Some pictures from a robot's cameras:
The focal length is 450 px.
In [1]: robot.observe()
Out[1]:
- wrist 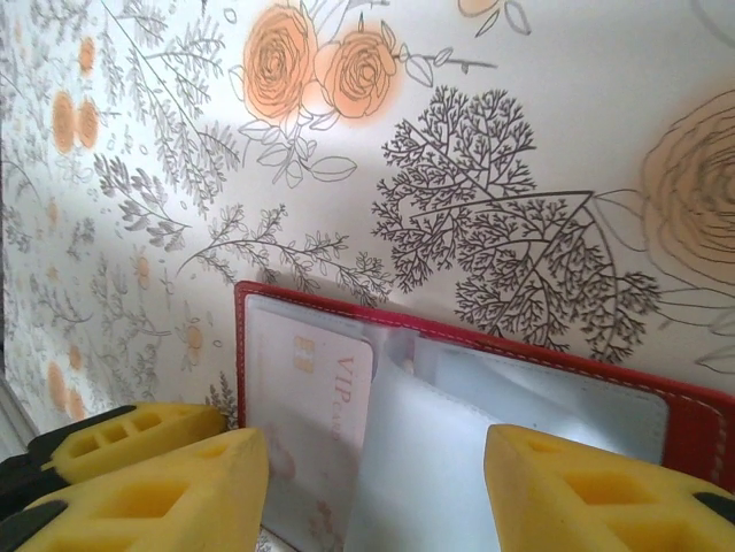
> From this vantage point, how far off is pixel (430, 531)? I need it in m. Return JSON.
{"answer_m": 0.13}
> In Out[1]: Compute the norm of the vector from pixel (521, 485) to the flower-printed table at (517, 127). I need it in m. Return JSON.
{"answer_m": 0.08}
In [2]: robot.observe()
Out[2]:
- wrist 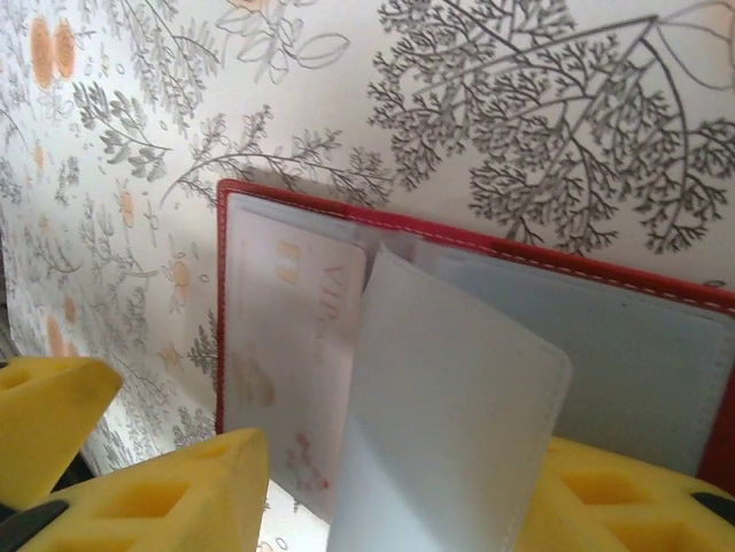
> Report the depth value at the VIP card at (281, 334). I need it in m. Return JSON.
{"answer_m": 0.14}
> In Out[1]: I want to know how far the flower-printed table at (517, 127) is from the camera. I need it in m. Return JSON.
{"answer_m": 0.11}
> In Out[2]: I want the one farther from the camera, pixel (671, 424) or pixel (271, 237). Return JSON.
{"answer": "pixel (271, 237)"}
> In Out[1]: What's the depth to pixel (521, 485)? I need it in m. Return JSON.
{"answer_m": 0.07}
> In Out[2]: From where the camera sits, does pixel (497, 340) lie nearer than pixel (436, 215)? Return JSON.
{"answer": true}
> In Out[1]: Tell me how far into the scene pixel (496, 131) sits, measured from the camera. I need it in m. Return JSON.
{"answer_m": 0.12}
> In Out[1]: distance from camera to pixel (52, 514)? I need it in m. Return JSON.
{"answer_m": 0.06}
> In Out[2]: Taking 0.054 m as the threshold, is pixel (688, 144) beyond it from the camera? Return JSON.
{"answer": true}
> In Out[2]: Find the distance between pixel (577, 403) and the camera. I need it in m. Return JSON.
{"answer_m": 0.09}
